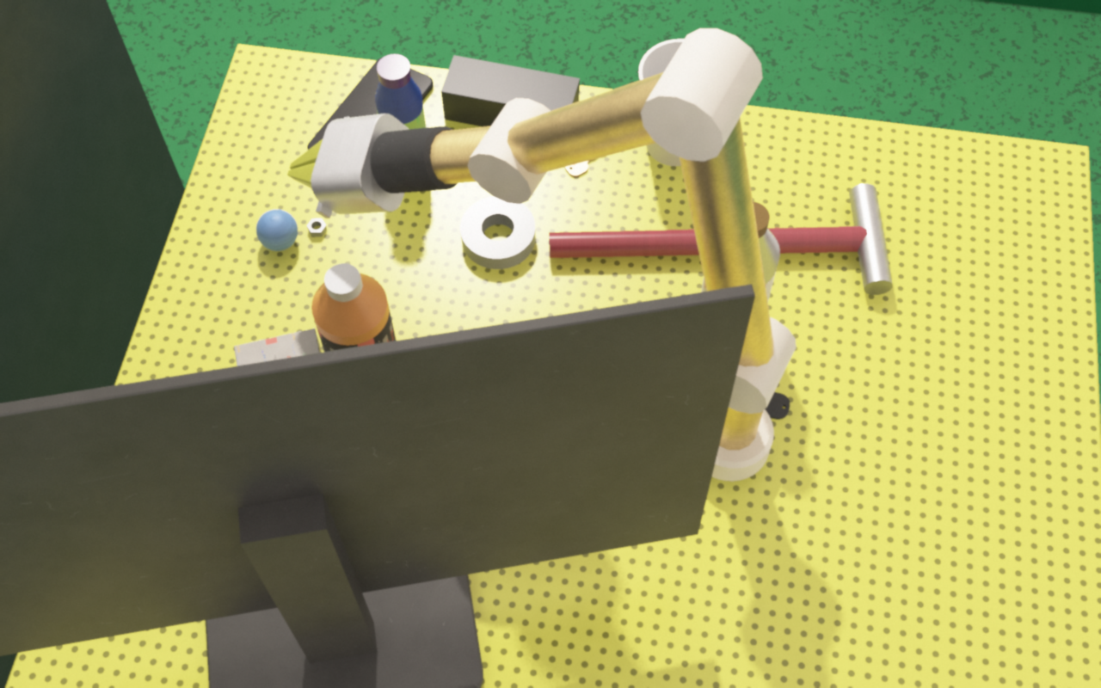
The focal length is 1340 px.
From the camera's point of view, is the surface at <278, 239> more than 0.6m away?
yes

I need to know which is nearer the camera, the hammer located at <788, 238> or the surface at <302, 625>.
the surface at <302, 625>

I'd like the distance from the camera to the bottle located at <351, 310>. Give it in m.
1.13m

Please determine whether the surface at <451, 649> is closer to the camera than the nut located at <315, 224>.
yes

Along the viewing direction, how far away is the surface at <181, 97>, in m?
2.41m

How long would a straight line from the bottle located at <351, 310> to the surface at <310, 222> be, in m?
0.21m

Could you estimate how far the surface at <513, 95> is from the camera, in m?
1.33m

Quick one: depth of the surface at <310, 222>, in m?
1.30m

